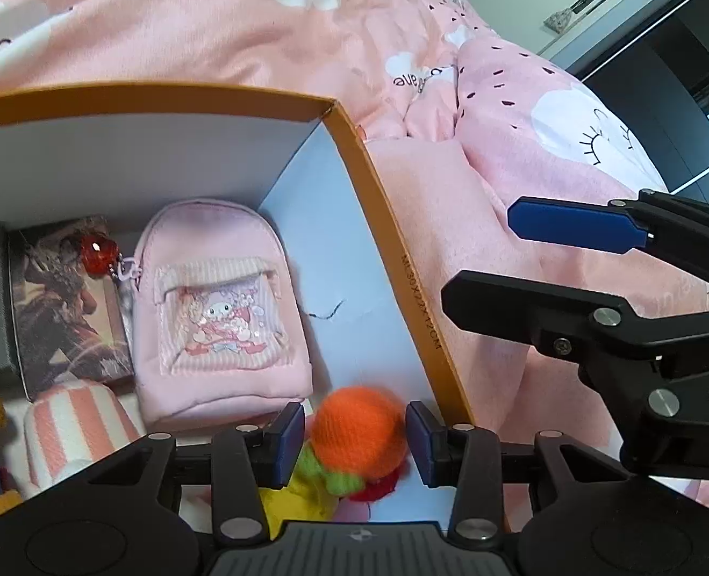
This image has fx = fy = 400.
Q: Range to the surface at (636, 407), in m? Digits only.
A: 0.067
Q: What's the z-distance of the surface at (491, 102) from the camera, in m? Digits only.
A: 0.302
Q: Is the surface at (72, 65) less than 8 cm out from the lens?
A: no
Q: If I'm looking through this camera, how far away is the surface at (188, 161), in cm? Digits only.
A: 17.6
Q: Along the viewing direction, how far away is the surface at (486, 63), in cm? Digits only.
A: 32.3
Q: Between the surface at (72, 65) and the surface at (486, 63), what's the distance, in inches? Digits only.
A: 13.5
